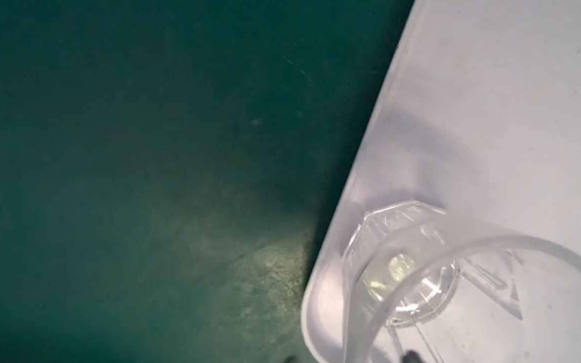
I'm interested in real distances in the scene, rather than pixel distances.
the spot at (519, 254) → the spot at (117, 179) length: 8.1 in
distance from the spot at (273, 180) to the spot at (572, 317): 7.3 in
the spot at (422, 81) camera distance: 6.1 in
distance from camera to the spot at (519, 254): 6.5 in
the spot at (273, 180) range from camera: 6.6 in
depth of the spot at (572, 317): 6.7 in
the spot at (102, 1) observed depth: 6.3 in
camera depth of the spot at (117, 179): 6.8 in
